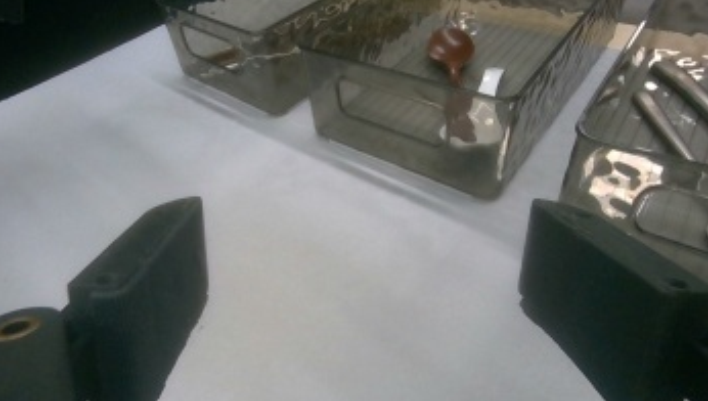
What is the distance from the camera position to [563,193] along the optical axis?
0.239 metres

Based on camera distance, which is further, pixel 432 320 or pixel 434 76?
pixel 434 76

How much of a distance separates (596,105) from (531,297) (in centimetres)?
17.9

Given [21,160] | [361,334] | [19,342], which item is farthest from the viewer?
[21,160]

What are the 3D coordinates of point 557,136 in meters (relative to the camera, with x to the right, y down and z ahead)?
(0.146, -0.046, 0.329)

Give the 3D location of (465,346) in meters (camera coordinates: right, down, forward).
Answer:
(0.054, 0.072, 0.223)

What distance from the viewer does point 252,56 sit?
343 millimetres

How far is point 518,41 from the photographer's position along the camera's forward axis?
0.428m

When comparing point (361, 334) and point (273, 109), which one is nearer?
point (361, 334)

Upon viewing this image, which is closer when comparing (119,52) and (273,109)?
(273,109)

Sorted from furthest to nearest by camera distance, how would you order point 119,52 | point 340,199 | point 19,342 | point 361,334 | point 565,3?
point 119,52 → point 565,3 → point 340,199 → point 361,334 → point 19,342

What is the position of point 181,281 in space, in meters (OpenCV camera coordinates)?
(-0.031, 0.014, 0.077)

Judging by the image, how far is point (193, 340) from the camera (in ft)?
0.773

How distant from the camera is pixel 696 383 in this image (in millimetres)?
65

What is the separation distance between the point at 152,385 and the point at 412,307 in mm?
186

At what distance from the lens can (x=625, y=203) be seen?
21.9cm

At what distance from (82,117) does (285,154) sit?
0.222m

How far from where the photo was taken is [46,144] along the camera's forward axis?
0.381 meters

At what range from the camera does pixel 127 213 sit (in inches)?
12.18

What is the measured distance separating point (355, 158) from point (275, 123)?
86mm

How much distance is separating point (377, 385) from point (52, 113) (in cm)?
41.1

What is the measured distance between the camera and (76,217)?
0.311 meters

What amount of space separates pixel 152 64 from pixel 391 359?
41.4cm
